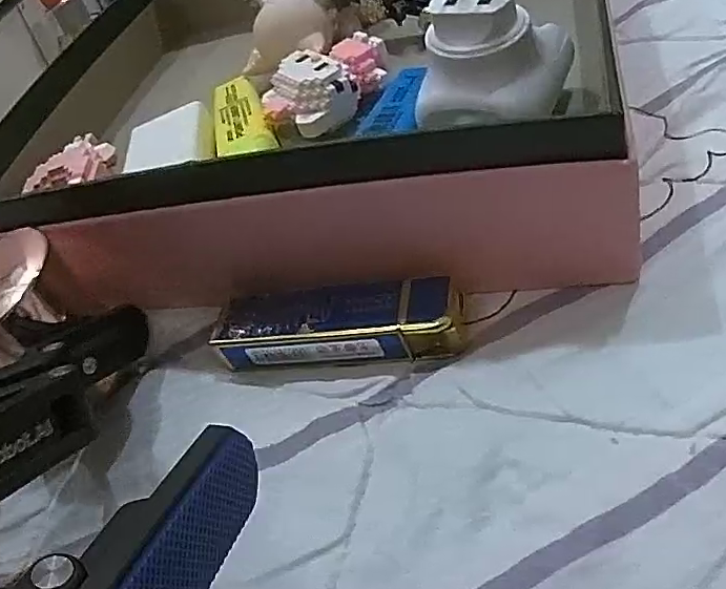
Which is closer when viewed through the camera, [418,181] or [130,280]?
[418,181]

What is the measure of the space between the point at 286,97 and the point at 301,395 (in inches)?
5.21

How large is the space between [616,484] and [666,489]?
0.040ft

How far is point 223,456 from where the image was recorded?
0.357ft

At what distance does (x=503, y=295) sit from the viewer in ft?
0.63

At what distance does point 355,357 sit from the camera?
0.635ft

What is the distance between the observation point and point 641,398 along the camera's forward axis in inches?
6.06

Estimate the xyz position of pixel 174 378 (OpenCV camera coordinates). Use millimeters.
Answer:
(-65, 29, 216)

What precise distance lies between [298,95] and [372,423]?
0.470ft

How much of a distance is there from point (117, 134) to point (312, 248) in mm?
210

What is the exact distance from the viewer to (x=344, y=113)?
262 mm

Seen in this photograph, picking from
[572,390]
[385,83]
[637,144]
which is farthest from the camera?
[385,83]

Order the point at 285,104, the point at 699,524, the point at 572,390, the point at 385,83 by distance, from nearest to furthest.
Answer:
the point at 699,524 < the point at 572,390 < the point at 285,104 < the point at 385,83

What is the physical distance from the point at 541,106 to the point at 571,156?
0.07 m

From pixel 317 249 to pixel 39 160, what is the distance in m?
0.20

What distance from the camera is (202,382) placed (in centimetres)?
21.0

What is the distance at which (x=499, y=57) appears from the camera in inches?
7.99

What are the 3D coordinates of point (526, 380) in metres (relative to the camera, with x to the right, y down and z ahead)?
(0.044, 0.024, 0.170)

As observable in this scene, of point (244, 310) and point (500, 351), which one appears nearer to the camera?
point (500, 351)

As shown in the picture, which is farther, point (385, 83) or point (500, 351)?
point (385, 83)

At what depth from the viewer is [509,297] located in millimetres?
190

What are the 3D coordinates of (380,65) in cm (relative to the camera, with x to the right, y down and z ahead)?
(0.5, -9.9, 27.2)

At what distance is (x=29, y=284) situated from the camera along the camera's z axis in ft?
0.61
